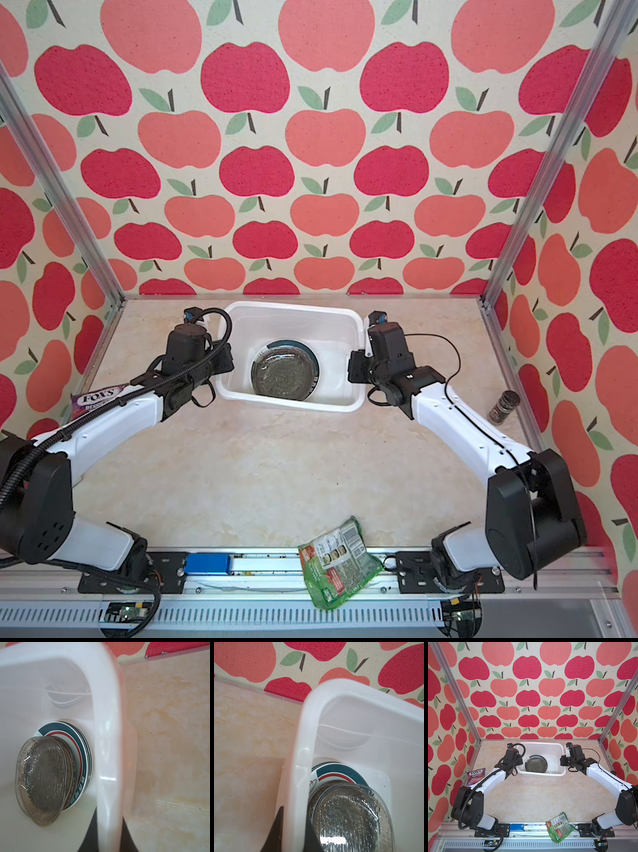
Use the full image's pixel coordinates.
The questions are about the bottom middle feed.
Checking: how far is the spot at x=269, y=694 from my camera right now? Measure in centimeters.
37.5
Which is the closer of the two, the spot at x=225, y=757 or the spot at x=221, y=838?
spot at x=221, y=838
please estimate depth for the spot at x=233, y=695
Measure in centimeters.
28.5
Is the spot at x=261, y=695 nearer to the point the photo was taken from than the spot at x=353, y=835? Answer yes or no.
No
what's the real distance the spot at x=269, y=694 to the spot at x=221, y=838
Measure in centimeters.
37.7
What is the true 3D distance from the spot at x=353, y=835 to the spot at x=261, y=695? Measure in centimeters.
38.8
